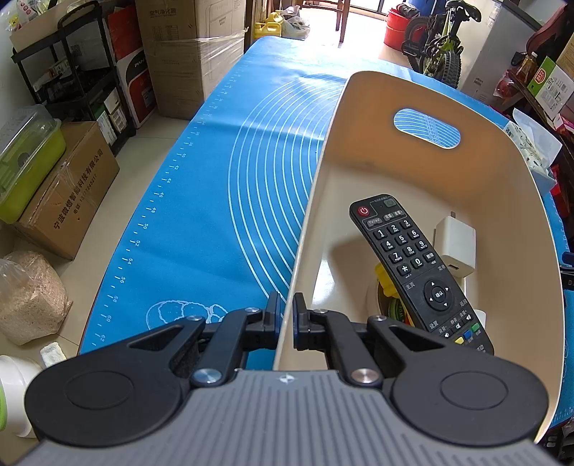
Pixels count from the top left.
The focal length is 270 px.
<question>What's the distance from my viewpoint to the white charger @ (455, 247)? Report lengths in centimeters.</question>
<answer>Looks like 22.5 cm.</answer>
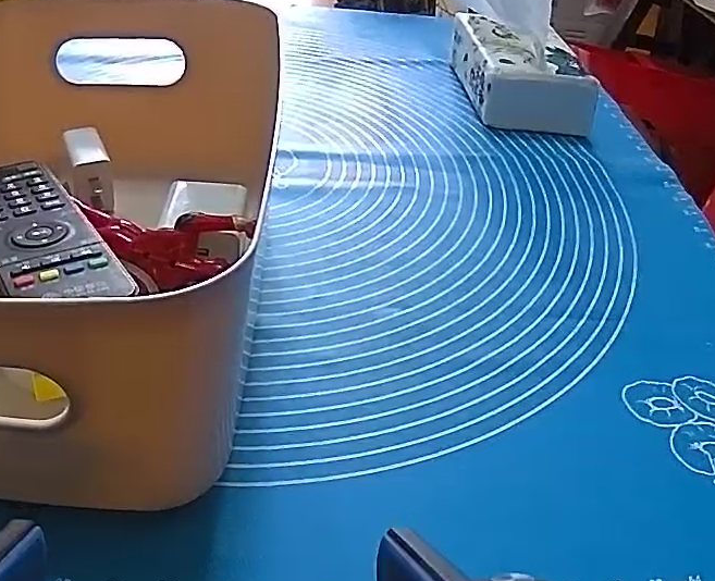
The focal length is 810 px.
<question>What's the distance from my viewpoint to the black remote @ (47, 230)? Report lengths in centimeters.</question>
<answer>Looks like 32.9 cm.</answer>
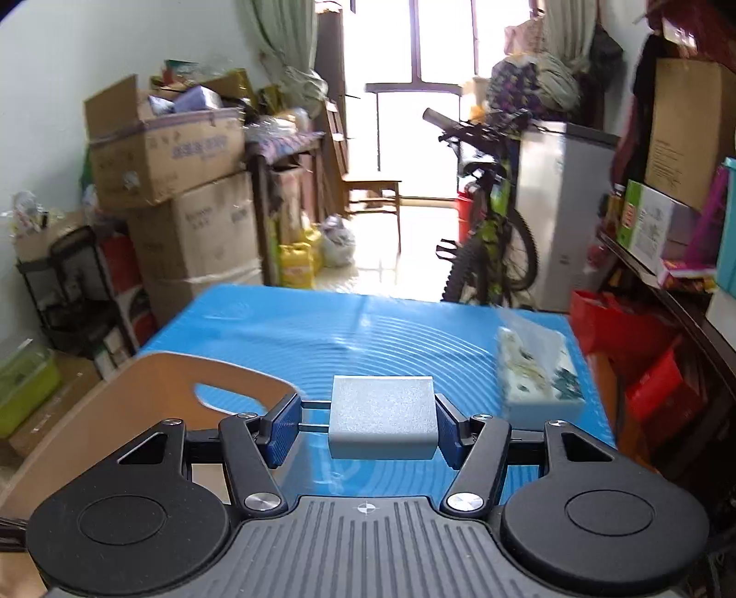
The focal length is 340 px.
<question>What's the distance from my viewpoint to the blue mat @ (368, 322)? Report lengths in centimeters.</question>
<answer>Looks like 52.7 cm.</answer>
